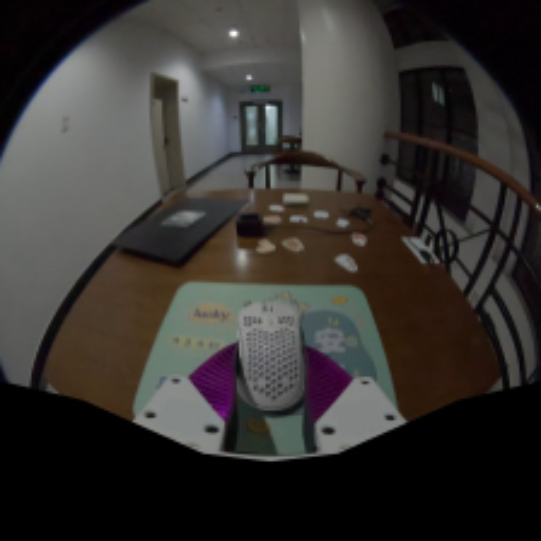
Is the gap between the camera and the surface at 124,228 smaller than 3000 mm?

yes

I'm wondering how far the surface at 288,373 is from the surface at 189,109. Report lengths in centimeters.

435.3 cm

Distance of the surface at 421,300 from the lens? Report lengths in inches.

10.3 in

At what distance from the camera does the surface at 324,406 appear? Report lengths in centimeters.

7.9 cm

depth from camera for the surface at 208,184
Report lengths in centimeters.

347.5 cm

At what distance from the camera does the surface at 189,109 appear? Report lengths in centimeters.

284.2 cm

